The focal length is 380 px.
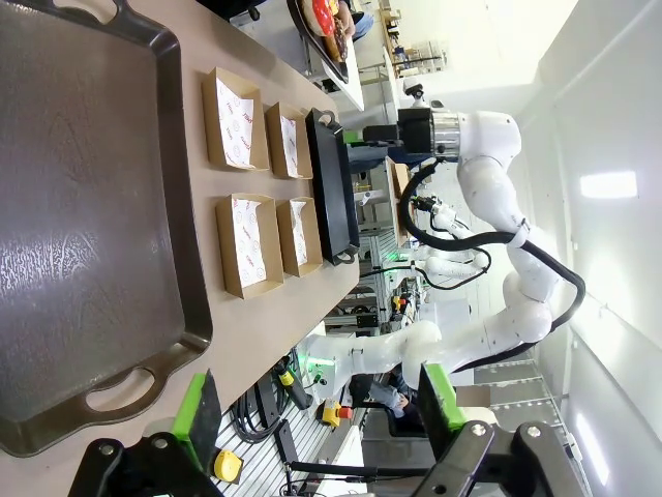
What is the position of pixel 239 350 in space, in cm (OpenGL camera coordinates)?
(-13.0, -13.8, -51.3)

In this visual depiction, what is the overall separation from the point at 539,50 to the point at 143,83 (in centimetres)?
465.6

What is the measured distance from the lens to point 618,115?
2.017 metres

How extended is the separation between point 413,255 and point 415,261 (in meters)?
0.202

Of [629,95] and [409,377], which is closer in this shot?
[409,377]

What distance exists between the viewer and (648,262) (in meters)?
1.851

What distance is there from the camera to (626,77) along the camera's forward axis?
5.811 feet

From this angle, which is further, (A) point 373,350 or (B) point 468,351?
(A) point 373,350

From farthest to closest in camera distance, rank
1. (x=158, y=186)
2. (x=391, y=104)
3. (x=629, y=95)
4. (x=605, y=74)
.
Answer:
(x=391, y=104)
(x=605, y=74)
(x=629, y=95)
(x=158, y=186)

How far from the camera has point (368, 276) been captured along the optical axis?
8.499 feet

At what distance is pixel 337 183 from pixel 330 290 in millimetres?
312

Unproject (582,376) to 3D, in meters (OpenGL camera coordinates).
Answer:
(2.433, -1.181, -2.898)

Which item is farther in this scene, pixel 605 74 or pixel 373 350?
pixel 605 74

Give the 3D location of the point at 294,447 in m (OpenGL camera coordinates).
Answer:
(-0.099, -0.532, -0.932)

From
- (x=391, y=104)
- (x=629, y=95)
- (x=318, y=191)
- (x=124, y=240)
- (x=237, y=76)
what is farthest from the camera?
(x=391, y=104)

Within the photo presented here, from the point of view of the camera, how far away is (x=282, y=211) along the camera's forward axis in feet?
2.219

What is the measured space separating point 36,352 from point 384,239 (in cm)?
281.7

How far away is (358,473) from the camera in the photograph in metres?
0.697

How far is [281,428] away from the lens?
0.881 m

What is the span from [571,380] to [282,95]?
3.941 m

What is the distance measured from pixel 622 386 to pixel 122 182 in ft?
10.476

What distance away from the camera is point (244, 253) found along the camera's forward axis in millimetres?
558

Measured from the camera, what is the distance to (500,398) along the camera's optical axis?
4.178m
